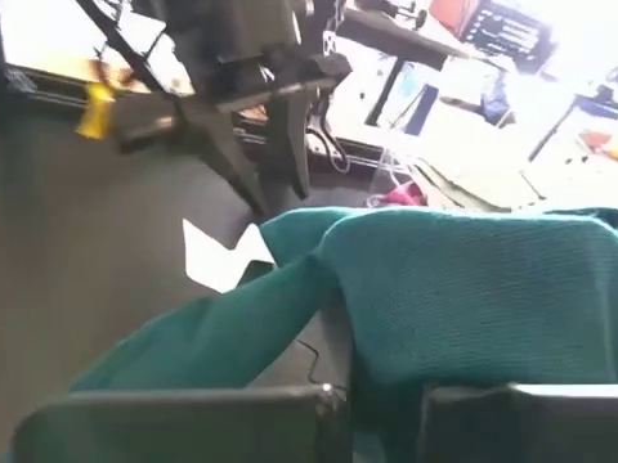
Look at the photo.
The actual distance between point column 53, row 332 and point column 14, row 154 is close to 23.3 cm.
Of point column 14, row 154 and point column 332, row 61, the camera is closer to point column 332, row 61.
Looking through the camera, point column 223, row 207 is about 48.9 cm away.
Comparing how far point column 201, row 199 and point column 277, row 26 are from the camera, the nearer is point column 277, row 26.
